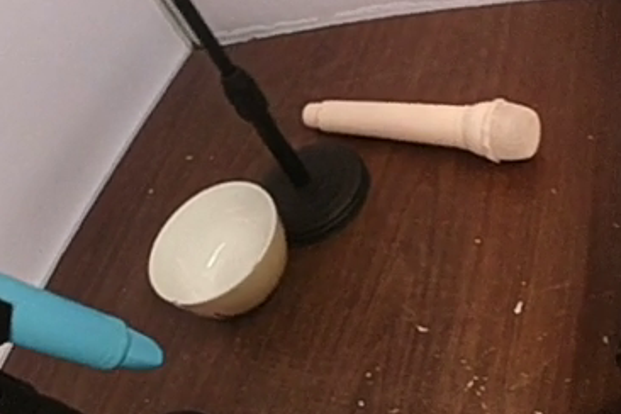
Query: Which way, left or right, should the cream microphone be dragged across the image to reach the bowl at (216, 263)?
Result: left
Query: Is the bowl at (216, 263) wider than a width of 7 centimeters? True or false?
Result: true
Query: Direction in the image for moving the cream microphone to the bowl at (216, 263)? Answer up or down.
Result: down
